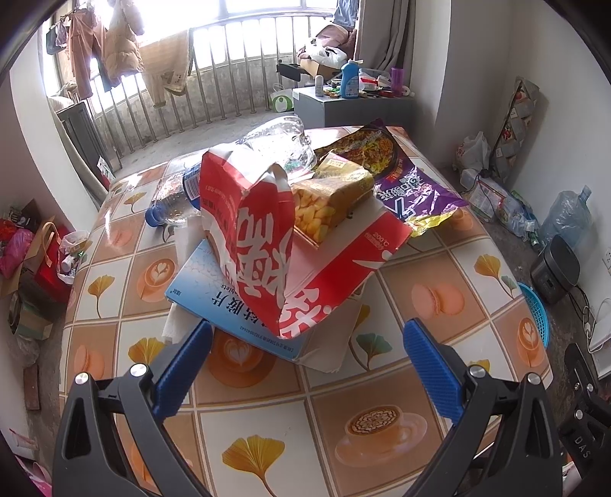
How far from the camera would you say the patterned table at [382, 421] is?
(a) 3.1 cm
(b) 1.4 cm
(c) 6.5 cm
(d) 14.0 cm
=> d
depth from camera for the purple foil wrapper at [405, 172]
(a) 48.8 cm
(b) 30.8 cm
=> b
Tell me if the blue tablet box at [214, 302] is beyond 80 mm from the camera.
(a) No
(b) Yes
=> b
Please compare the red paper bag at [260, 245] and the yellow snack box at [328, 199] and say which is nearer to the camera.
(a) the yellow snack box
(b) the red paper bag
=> b
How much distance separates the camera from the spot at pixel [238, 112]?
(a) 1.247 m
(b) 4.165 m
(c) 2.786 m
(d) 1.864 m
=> d
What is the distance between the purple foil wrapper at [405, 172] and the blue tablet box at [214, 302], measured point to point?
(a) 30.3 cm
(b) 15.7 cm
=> a
